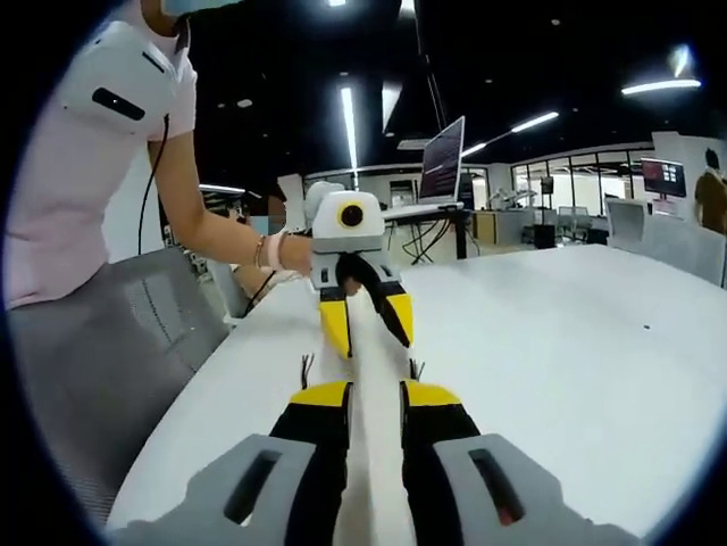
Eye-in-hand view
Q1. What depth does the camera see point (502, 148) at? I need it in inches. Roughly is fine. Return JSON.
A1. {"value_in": 187}

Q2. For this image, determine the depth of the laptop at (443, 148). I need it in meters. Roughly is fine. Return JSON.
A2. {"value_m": 0.62}

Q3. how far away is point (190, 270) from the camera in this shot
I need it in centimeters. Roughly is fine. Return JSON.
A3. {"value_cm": 30}

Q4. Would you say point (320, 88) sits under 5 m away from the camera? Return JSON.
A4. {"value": true}

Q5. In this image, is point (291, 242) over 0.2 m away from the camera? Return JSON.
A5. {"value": true}

